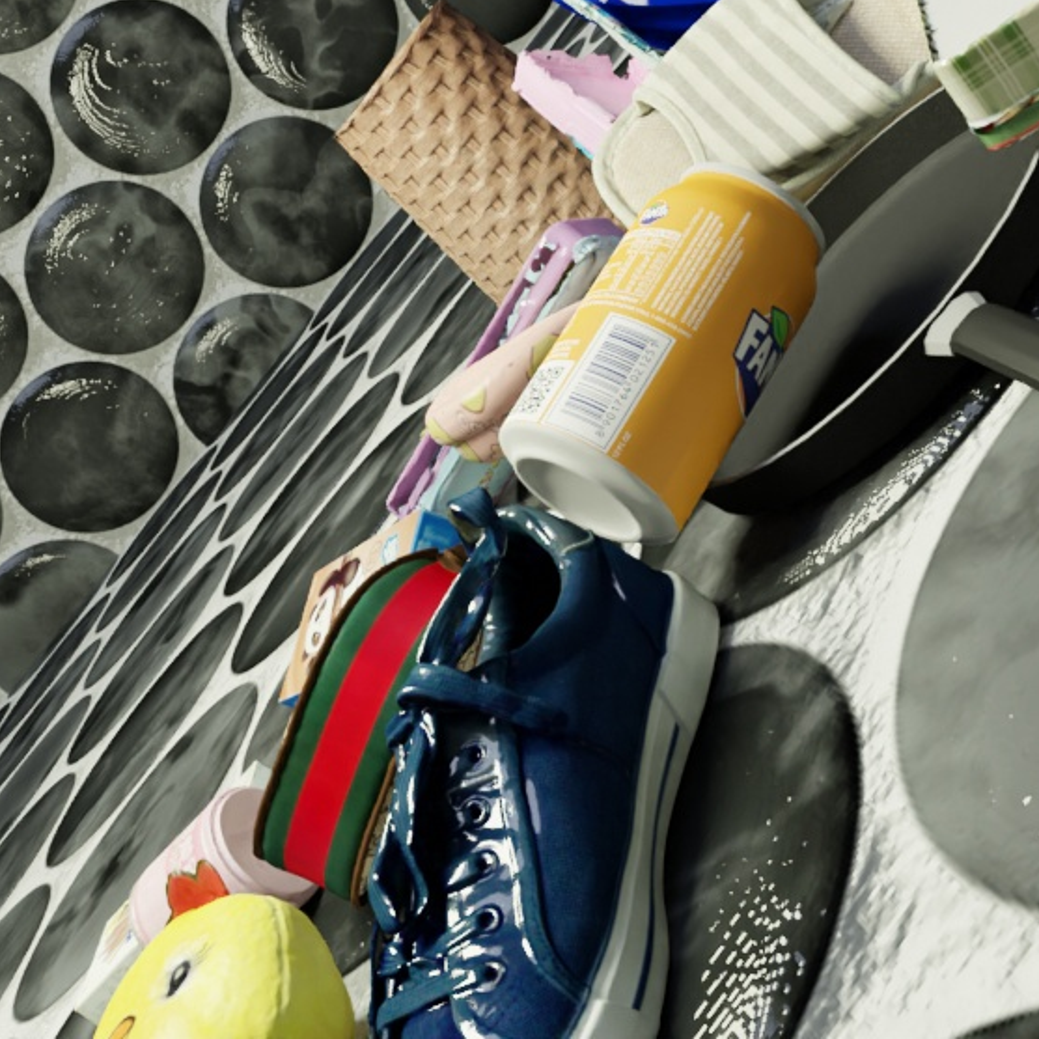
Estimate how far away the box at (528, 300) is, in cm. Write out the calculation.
Edges: (604, 218), (433, 512)
Physical size: about 19.5 cm
Apparent size = sqrt((604 - 433)^2 + (512 - 218)^2) = 340 px
Focal length: about 1710 px
Depth = focal length * physical size / apparent size = 1710 * 19.5 / 340 = 98.1 cm
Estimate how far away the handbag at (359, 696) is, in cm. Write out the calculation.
Edges: (428, 549), (325, 892)
Physical size: about 15.9 cm
Apparent size = sqrt((428 - 325)^2 + (892 - 549)^2) = 358 px
Depth = focal length * physical size / apparent size = 1710 * 15.9 / 358 = 75.9 cm
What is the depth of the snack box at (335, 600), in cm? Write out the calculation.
Edges: (275, 700), (454, 526)
Physical size: about 14.4 cm
Apparent size = sqrt((454 - 275)^2 + (700 - 526)^2) = 250 px
Depth = focal length * physical size / apparent size = 1710 * 14.4 / 250 = 98.5 cm
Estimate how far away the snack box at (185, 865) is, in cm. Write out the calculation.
Edges: (255, 813), (71, 1005)
Physical size: about 15.2 cm
Apparent size = sqrt((255 - 71)^2 + (1005 - 813)^2) = 266 px
Depth = focal length * physical size / apparent size = 1710 * 15.2 / 266 = 97.7 cm
